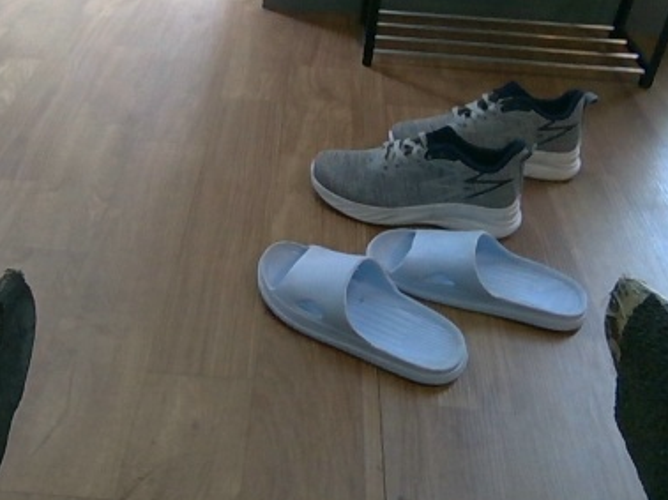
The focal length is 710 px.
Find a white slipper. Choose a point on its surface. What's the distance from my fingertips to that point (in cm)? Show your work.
Where the fingertips would meet: pixel (311, 297), depth ≈ 10.2 cm
White slipper: pixel (331, 295), depth ≈ 69.8 cm
Forward = object depth - fingertip depth = 69.8 - 10.2 = 59.6 cm
Right of the fingertips ≈ 7.2 cm
Down from the fingertips ≈ 12.4 cm
Straight-line distance = sqrt(forward^2 + right^2 + down^2) = sqrt(59.6^2 + 7.2^2 + 12.4^2) = 61.3 cm
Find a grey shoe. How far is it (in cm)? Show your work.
Pixel: (425, 181)
Opposite edges: (311, 165), (520, 188)
Span in the image = sqrt((520 - 311)^2 + (188 - 165)^2) = 210 px
True span ≈ 25.3 cm
Depth = focal length * true span / span in the image = 710 * 25.3 / 210 = 85.5 cm
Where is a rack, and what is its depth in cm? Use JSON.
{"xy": [607, 48], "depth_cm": 126.8}
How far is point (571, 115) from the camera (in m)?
0.91
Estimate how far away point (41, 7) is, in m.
1.40
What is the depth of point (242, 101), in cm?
108.2
